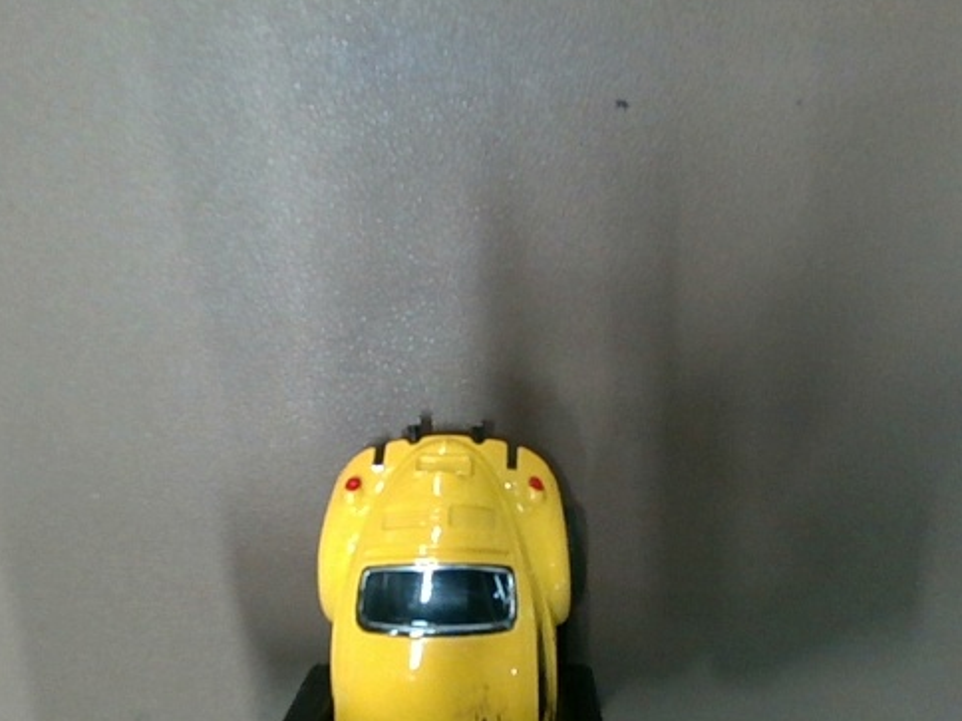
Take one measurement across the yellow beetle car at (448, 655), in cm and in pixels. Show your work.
True span: about 3.9 cm
Edges: (330, 655), (555, 655)
Span in the image = 555 - 330 = 225 px
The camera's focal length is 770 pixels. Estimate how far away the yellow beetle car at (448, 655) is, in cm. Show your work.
Distance from the camera = focal length * true span / span in the image = 770 * 3.9 / 225 = 13.3 cm
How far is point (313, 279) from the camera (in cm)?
14.2
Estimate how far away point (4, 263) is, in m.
0.143
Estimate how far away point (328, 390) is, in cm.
14.7
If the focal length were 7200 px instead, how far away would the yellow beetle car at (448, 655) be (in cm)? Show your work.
Distance from the camera = focal length * true span / span in the image = 7200 * 3.9 / 225 = 124.8 cm
